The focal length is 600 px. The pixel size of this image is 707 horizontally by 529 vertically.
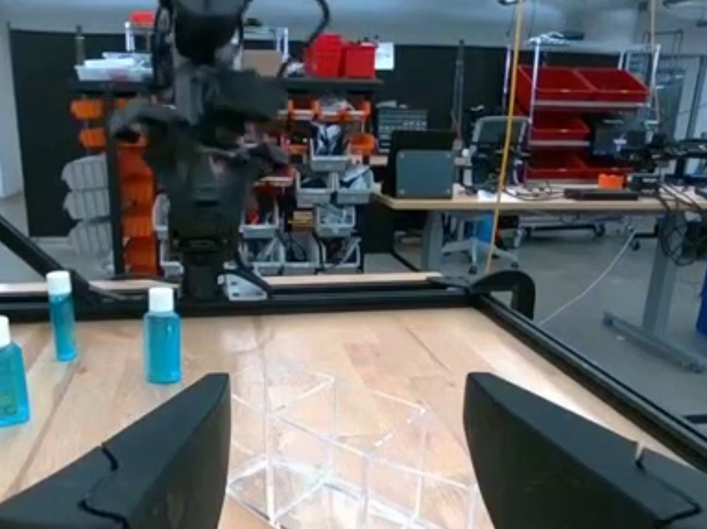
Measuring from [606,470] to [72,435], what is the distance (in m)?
0.464

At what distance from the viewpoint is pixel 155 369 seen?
1.786 ft

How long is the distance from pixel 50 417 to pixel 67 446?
5.6 cm

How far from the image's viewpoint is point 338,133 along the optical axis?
236.5 centimetres

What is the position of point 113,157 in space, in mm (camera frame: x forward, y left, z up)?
(2406, 996, 443)

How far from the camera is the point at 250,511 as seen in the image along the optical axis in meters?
0.372

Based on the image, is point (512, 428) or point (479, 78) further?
point (479, 78)

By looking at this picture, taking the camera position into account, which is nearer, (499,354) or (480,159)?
(499,354)

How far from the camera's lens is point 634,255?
478.1 centimetres

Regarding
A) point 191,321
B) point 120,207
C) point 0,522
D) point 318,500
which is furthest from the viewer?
point 120,207

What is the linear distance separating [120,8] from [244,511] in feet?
18.268

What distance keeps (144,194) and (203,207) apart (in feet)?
6.738

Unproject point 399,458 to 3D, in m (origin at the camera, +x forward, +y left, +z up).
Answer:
(0.450, -0.034, -0.147)

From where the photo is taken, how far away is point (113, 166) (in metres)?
2.406

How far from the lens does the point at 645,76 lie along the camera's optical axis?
18.625ft

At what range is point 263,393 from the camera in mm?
540

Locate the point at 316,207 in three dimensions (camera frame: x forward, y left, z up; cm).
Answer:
(241.2, 15.6, 22.6)

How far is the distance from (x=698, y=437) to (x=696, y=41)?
632.9 cm

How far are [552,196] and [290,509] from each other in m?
2.570

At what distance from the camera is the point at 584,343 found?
10.125 ft

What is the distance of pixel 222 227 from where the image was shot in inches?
22.67

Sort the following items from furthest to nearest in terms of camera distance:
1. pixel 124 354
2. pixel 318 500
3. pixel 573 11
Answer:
1. pixel 573 11
2. pixel 124 354
3. pixel 318 500

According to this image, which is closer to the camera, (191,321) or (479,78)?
(191,321)
